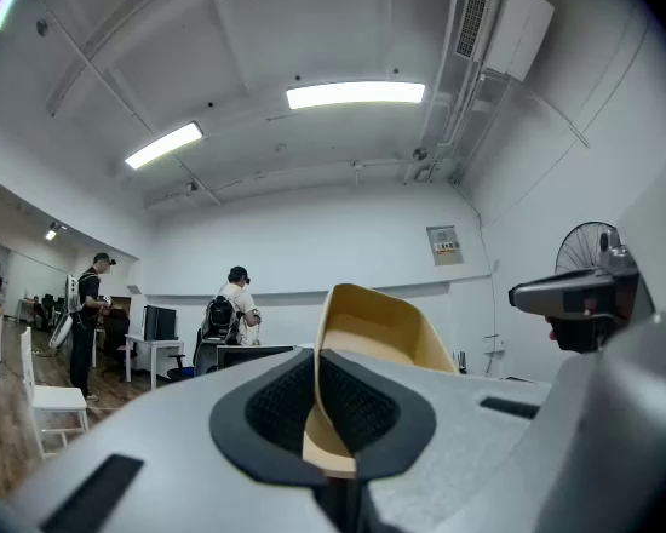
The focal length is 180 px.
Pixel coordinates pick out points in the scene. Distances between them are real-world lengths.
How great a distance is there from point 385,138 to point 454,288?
7.118 feet

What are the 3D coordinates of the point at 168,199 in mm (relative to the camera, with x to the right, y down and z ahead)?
(-2850, -1177, 2355)

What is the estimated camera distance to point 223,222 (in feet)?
8.534

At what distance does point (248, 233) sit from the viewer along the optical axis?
250.7 cm

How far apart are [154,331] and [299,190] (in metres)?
3.096

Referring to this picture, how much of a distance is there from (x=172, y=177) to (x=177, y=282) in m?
1.756

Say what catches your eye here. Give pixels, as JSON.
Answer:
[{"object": "container", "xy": [385, 331]}]

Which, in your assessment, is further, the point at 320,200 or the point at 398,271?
the point at 320,200

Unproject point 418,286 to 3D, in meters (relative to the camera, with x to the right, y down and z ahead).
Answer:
(1.106, 0.261, 2.277)

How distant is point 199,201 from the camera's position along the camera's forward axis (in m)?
2.582

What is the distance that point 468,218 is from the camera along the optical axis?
2359 mm

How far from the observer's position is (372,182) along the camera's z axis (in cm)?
260.8

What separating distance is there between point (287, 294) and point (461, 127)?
3.147 meters

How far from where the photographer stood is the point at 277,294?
2.340 meters

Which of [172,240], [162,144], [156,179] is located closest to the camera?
[162,144]

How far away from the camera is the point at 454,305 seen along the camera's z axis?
2.139m

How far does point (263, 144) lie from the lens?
202.9cm

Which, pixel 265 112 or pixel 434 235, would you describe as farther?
pixel 434 235
